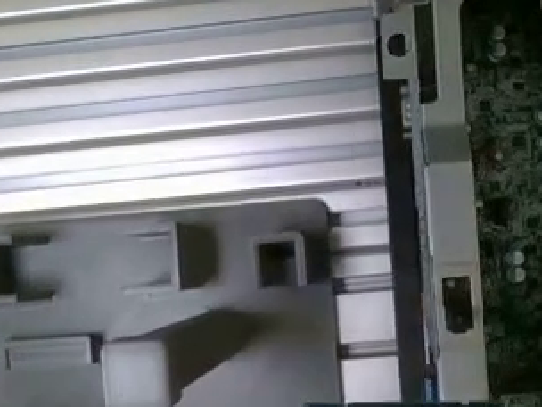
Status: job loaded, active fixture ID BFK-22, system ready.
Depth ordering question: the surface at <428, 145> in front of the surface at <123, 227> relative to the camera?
Yes
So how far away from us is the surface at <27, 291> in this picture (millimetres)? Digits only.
434
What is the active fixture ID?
BFK-22
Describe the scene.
A ridged, silvery surface fills the upper left, with a grey molded plastic piece with raised features below it. A dark strip and a pale metal bracket with cutouts run down the right side. Beyond them, at the right edge, is a dark circuit board.
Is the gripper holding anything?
No gripper fingers can be clearly made out, and nothing appears to be held.
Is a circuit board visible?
Yes, at the right edge.
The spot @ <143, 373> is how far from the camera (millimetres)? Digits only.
278
